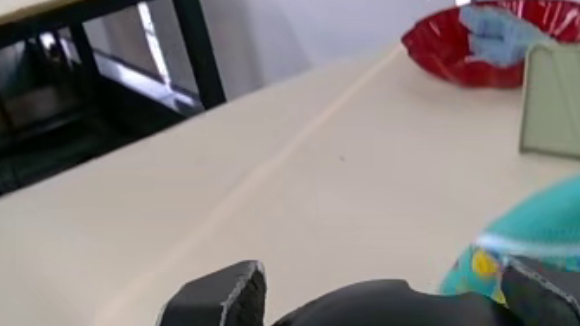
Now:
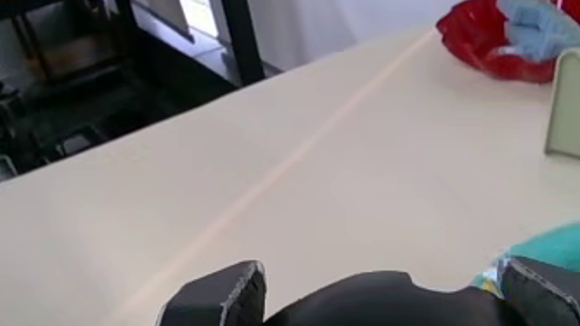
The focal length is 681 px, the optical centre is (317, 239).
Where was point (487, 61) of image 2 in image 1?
[454, 70]
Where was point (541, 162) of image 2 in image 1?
[515, 161]
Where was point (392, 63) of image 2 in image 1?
[358, 80]
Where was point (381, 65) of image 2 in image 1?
[347, 82]
